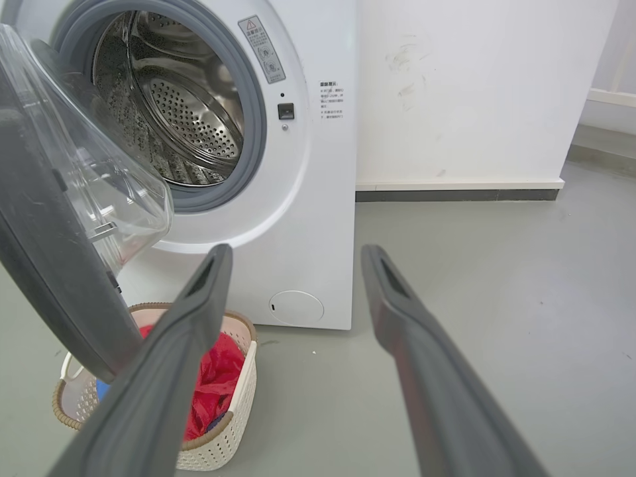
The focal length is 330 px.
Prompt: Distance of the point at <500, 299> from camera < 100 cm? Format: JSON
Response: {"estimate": true}

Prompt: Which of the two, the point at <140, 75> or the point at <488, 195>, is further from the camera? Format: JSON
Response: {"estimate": "point at <488, 195>"}

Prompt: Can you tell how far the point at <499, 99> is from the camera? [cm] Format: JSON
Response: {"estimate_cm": 96.2}

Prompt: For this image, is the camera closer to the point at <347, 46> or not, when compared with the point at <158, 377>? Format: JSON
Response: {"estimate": false}

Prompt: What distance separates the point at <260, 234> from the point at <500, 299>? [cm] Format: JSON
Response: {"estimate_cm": 60.1}

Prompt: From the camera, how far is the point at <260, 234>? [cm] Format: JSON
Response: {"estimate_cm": 56.1}

